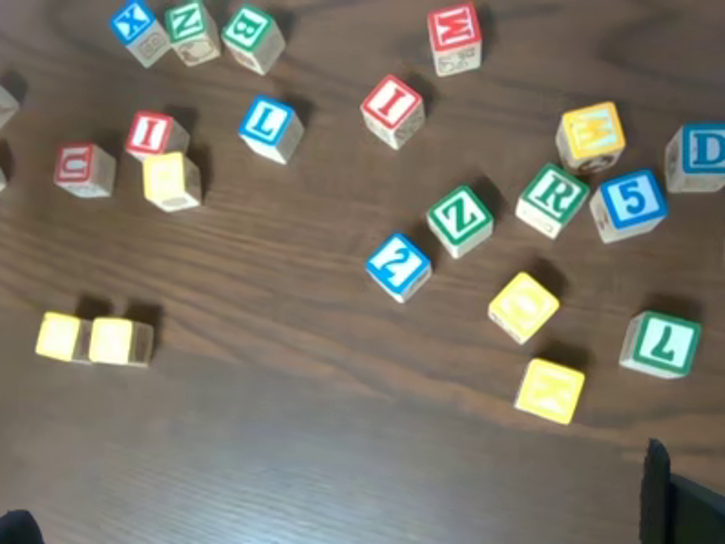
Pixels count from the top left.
estimated width of the yellow cube at <552, 384>: 3.1 centimeters
depth of the yellow cube at <552, 384>: 33.9 centimeters
